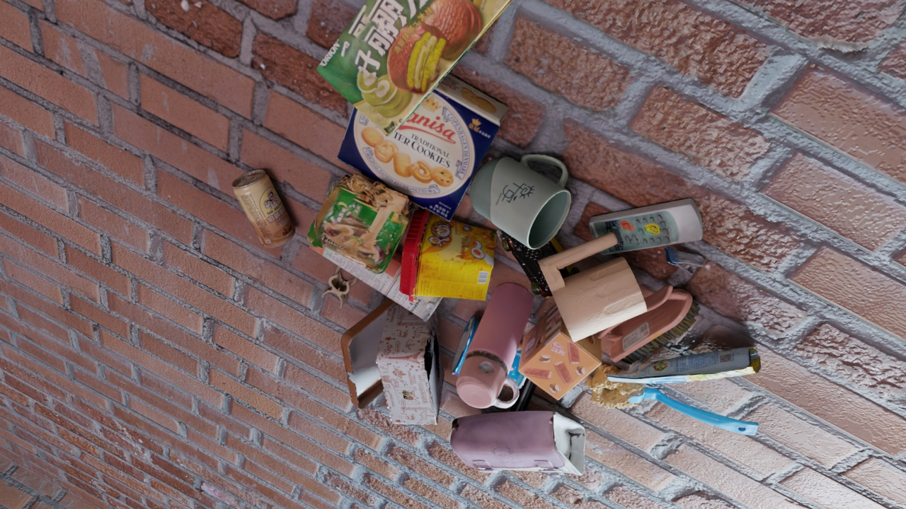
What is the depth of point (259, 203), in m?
0.997
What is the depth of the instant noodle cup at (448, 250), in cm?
92.5
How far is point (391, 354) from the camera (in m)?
1.009
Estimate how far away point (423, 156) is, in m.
0.824
